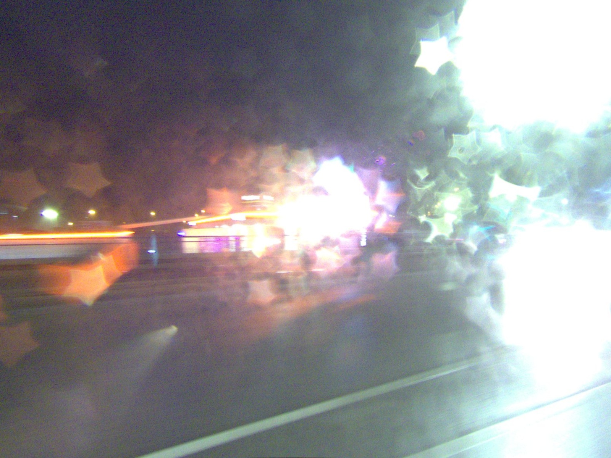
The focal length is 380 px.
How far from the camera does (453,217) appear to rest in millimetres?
59230

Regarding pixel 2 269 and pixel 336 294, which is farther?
pixel 336 294

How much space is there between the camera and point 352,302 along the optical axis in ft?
24.7

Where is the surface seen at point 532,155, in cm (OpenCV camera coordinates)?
(1287, -404, 2179)

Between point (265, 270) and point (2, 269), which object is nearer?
point (2, 269)

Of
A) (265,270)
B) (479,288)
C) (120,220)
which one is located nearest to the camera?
(479,288)

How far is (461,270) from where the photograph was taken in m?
13.2

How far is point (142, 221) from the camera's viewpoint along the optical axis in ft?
114

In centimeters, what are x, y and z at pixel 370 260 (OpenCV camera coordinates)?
(267, 125, 1552)

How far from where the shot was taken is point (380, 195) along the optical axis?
15.3m

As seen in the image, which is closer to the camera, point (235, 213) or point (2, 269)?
point (2, 269)

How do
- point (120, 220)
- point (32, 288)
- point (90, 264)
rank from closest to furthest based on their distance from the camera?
point (90, 264), point (32, 288), point (120, 220)

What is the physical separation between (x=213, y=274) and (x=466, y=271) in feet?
27.7

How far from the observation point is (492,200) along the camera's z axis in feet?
70.1

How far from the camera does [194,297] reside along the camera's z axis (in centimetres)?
767

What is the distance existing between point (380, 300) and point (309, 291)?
160 cm

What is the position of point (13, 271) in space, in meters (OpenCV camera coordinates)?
(-5.12, 0.71, 6.46)

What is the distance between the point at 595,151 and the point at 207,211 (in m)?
30.3

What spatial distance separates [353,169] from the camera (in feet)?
40.5

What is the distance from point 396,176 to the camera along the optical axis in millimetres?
15163

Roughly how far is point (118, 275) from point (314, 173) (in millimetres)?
6781

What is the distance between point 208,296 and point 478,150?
13681mm

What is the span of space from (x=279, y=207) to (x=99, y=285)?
1623cm
